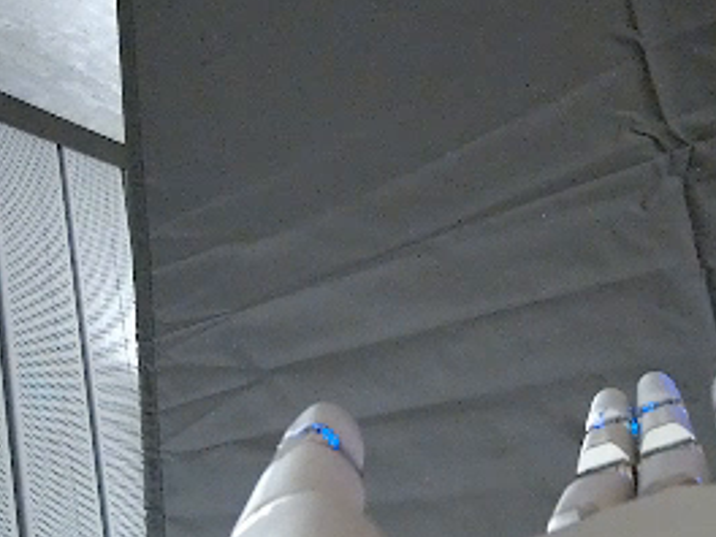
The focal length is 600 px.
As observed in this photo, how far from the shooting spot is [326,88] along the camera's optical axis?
34.09 inches

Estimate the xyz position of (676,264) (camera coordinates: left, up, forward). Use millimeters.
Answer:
(-320, 6, 552)

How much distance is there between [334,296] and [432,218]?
160 millimetres

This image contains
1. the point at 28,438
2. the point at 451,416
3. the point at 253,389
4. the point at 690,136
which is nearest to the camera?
the point at 690,136

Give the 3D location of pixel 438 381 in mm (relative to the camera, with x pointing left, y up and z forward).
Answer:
(-97, -123, 701)

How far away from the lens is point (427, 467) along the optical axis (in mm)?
686

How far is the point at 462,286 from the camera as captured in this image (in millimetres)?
700

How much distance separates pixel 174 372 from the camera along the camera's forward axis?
3.013 ft

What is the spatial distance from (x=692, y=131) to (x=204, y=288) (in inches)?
26.23

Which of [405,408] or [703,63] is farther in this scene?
[405,408]

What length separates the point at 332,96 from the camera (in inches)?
33.78

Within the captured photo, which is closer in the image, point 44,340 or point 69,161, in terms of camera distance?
point 44,340

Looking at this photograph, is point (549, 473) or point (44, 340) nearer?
point (549, 473)

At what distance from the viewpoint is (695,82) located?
1.842ft

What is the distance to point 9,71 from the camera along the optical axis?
1.742m

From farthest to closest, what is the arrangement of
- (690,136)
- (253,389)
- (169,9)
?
(169,9) > (253,389) > (690,136)

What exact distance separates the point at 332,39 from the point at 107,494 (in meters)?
1.285

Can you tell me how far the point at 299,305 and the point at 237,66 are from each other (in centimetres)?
35.4

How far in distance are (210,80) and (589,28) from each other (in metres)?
0.578

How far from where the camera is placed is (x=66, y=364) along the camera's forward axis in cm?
171.3

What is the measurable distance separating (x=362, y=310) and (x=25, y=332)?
1170 millimetres

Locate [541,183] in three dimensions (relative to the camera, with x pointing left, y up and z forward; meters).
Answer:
(-0.206, 0.088, 0.655)

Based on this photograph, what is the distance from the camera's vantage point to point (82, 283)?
72.35 inches
